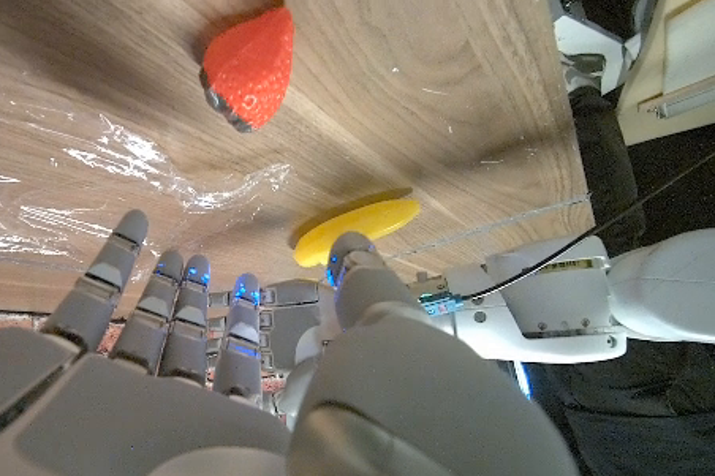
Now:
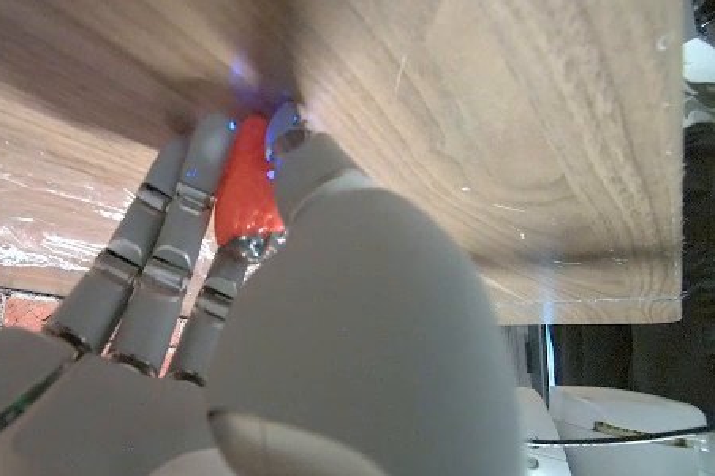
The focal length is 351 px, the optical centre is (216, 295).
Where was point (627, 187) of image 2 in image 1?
[516, 48]
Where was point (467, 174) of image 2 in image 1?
[393, 49]
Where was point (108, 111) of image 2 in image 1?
[87, 2]
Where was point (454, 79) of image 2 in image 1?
out of view
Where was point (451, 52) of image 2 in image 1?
out of view
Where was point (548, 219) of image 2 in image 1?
[465, 101]
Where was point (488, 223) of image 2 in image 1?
[419, 116]
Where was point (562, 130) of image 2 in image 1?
out of view
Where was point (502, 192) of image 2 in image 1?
[424, 70]
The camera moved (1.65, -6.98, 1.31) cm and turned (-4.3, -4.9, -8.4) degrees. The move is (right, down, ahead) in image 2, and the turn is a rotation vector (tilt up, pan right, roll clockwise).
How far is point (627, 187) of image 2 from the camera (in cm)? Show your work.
Same point in image 1: (516, 48)
Lens distortion: small, but non-square pixels can throw off triangulation
Depth: about 16.2 cm
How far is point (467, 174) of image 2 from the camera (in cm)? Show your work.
Same point in image 1: (393, 49)
Lens distortion: small, but non-square pixels can throw off triangulation
Depth: about 15.9 cm
